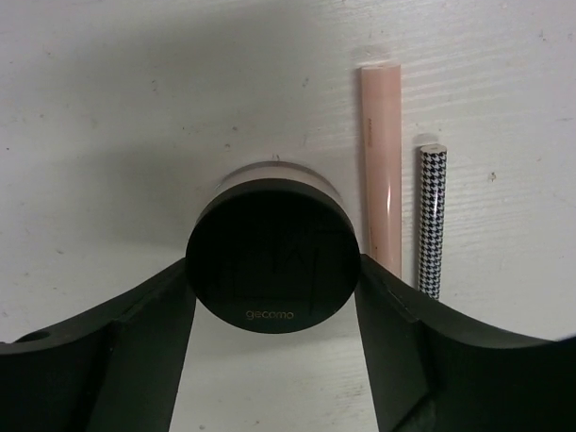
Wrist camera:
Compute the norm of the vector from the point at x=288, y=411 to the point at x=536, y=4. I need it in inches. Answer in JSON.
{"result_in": 8.7}
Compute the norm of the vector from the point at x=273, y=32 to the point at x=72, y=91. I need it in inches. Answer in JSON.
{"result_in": 2.9}
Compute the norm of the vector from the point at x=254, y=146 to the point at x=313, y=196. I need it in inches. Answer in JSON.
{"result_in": 1.3}
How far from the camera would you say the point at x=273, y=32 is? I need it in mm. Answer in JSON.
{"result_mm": 124}
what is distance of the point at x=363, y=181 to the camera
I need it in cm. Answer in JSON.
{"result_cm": 14.8}
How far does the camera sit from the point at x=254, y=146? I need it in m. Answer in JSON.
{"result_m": 0.142}
